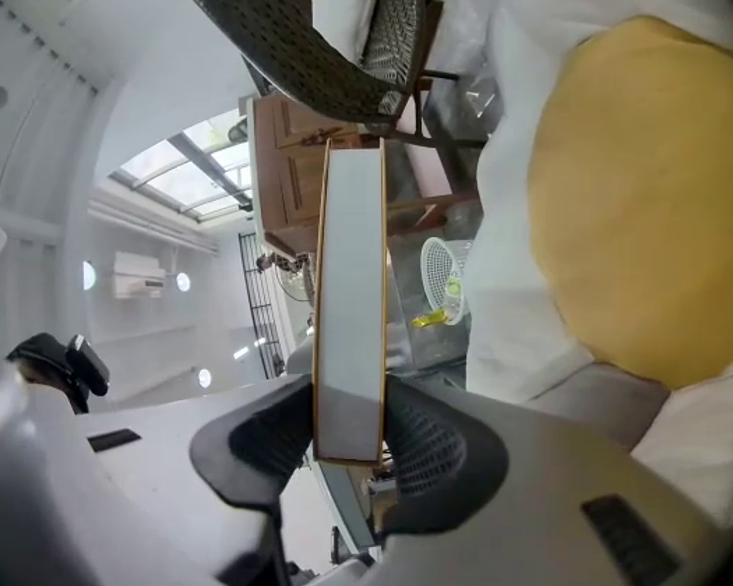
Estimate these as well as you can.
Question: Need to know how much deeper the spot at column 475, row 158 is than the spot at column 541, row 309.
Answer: Around 350mm.

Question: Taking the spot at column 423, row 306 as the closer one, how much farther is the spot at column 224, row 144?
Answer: Around 1955mm.

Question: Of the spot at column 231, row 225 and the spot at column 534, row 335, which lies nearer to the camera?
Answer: The spot at column 534, row 335.

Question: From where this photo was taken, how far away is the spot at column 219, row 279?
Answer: Around 6181mm.

